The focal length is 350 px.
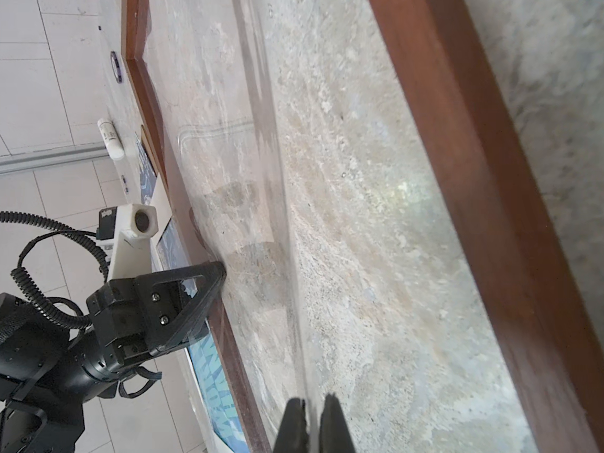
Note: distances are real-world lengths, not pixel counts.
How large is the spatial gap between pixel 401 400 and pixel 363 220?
0.245 ft

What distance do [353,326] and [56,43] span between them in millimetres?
693

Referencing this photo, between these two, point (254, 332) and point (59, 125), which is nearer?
point (254, 332)

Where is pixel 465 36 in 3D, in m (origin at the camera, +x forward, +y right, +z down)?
(0.083, 0.040, -0.043)

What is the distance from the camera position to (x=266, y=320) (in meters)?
0.271

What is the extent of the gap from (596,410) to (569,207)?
4.3 centimetres

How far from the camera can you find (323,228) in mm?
169

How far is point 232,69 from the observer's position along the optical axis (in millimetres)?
207

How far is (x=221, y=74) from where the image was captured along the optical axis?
22.1cm

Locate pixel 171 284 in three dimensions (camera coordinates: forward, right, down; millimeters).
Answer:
(350, -124, 52)

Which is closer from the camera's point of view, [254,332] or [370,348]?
[370,348]

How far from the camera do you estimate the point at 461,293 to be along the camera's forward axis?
110 millimetres

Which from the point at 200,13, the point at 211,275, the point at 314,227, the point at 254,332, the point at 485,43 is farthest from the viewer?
the point at 211,275

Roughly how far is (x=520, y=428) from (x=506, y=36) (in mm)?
103

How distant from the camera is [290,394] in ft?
0.878

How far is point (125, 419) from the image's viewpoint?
2.637ft

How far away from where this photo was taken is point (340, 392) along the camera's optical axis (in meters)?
0.197

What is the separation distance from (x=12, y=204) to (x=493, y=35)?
1022 mm

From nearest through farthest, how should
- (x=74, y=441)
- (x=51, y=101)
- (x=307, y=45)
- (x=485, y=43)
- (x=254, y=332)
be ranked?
(x=485, y=43)
(x=307, y=45)
(x=254, y=332)
(x=74, y=441)
(x=51, y=101)

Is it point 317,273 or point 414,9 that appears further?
point 317,273

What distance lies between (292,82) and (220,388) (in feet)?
1.358

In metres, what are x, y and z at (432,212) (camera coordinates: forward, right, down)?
(0.111, 0.042, -0.004)

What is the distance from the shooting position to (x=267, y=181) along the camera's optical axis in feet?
0.677
